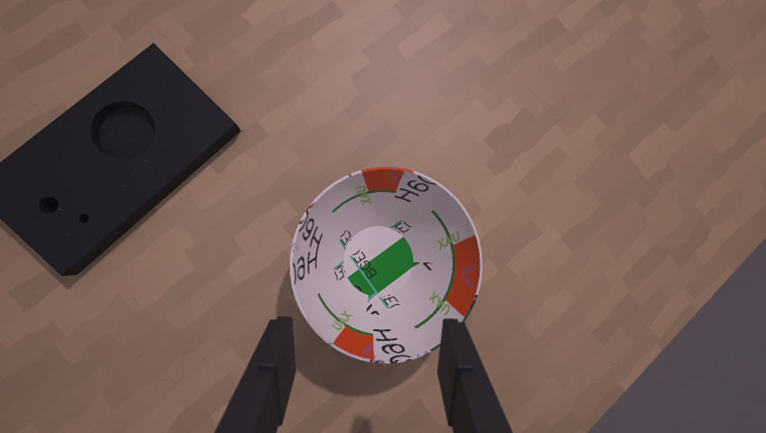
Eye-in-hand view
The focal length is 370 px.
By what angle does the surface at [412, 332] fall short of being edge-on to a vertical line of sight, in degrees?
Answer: 33
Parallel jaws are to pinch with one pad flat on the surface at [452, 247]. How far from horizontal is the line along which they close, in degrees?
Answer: 34
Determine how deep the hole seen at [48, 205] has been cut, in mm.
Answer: 10
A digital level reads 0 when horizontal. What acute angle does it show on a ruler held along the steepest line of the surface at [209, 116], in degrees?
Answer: 0
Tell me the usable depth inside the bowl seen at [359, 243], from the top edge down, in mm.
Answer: 35
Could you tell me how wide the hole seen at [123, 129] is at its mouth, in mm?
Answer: 29
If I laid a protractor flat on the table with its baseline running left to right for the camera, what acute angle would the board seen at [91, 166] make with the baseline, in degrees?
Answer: 46
